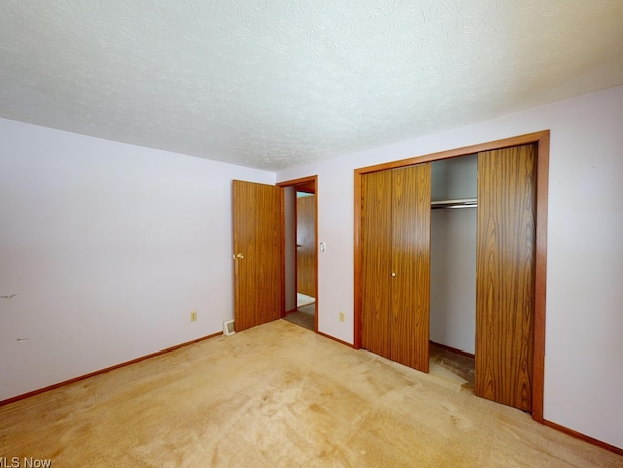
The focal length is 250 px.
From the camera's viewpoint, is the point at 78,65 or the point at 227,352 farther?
the point at 227,352

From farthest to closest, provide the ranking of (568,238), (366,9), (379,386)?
1. (379,386)
2. (568,238)
3. (366,9)

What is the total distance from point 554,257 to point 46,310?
3.90 meters

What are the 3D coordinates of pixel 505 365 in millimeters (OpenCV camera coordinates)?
(1481, 1002, 1900)

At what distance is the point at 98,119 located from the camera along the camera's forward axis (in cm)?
190

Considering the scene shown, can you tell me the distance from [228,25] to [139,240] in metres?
2.30

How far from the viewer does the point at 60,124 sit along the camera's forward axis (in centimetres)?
199

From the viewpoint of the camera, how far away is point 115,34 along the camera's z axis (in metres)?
1.07

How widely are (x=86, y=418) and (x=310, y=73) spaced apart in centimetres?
274

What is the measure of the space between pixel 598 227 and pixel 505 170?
0.64m

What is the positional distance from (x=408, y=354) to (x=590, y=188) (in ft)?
6.14

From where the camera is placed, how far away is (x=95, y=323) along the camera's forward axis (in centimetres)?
229

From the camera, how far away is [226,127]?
2.06 meters

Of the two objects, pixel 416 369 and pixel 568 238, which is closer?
pixel 568 238

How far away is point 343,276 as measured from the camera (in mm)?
2920

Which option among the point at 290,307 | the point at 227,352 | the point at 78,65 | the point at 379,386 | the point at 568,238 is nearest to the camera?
the point at 78,65

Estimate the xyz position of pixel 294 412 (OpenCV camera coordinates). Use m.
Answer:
(-0.12, 1.31, 1.81)

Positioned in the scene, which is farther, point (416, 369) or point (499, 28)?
point (416, 369)

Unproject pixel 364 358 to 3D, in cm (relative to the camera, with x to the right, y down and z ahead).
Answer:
(56, 130, 260)

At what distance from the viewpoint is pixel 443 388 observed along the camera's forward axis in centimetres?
211

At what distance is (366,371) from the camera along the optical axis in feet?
7.74

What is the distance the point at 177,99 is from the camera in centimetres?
162

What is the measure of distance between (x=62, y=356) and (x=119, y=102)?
7.12ft
